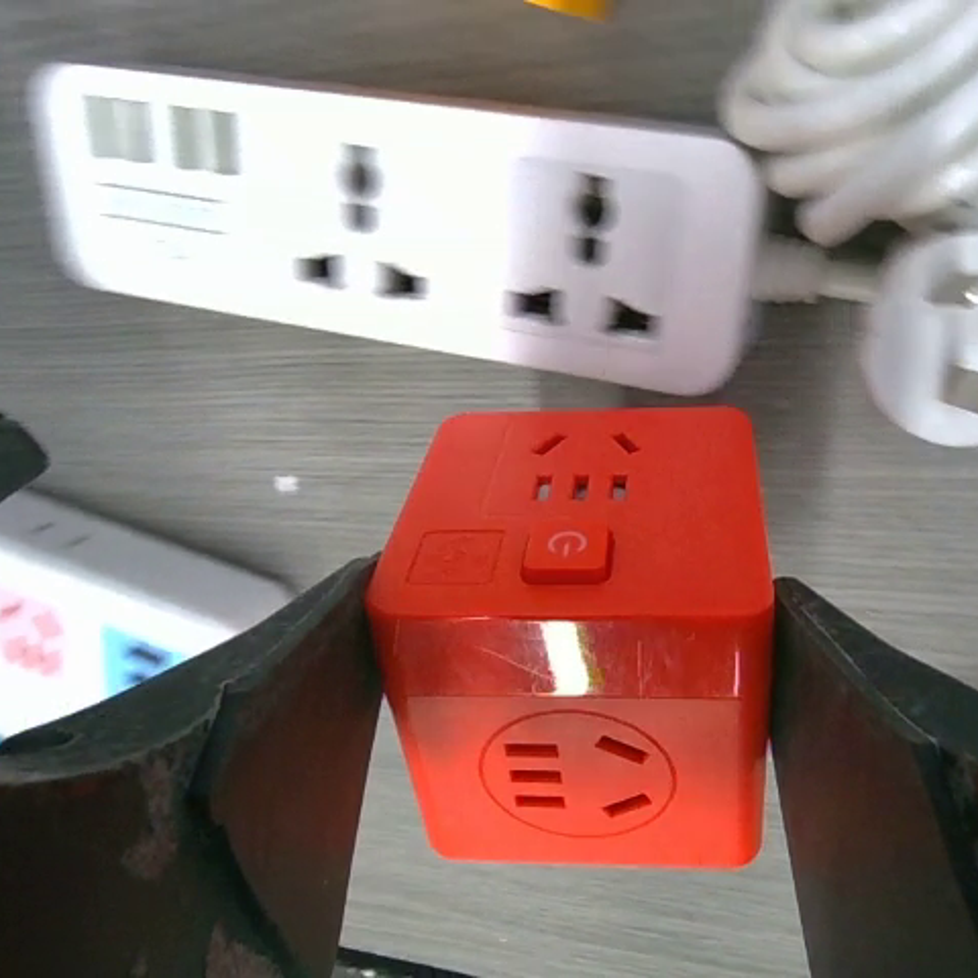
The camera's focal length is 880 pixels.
Before grasping, the arm should get the pastel power strip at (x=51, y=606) into the image centre. Should the camera yaw left or right?
Left
If a depth image from this camera shows near things brighter, would the red plug appear brighter than the pastel power strip?
Yes
With zero at the image's left edge, would a horizontal ruler reading at the red plug exceed one at the pastel power strip?
Yes
